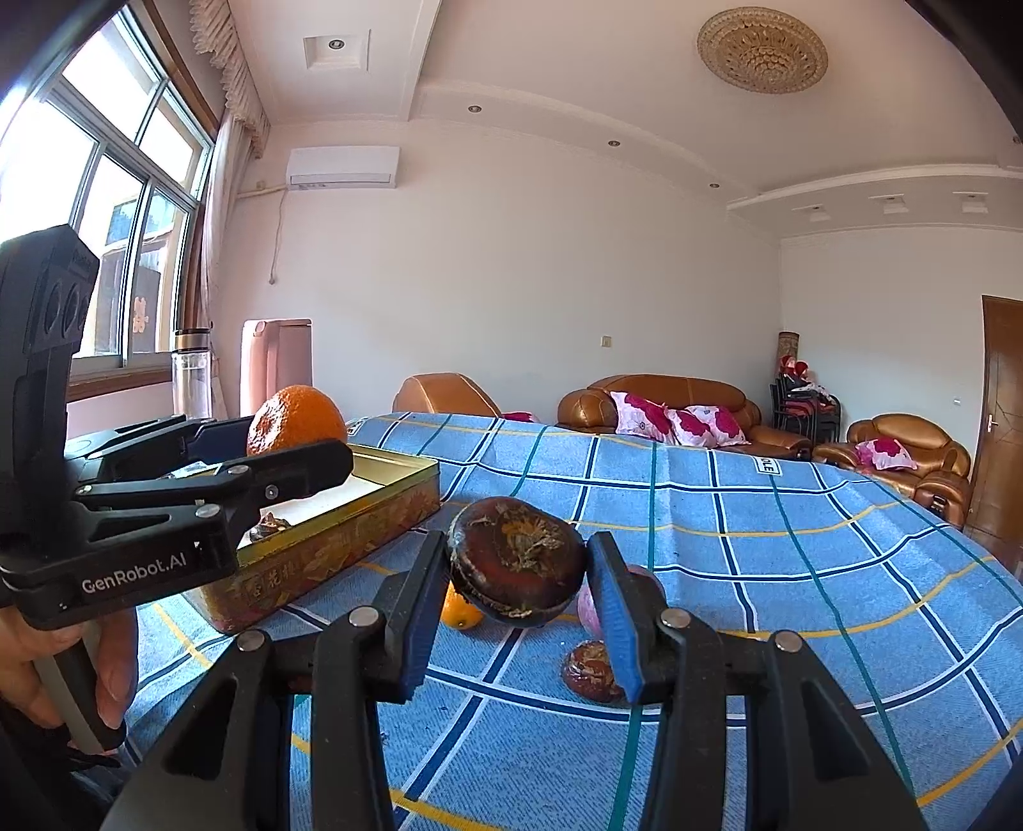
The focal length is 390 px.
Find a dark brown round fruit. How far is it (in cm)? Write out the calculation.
Position in the image: (516, 561)
Opposite edges: (449, 532), (576, 592)
Apparent size = √((576 - 449)² + (592 - 532)²) = 140 px
True size ≈ 3.9 cm
Depth = focal length · true size / apparent size = 390 · 3.9 / 140 = 10.9 cm
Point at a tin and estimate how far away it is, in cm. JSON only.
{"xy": [359, 537], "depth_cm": 29.4}
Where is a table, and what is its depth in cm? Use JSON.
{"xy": [800, 576], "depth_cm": 25.6}
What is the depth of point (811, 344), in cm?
334.4
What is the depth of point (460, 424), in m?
0.587
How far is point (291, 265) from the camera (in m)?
2.145
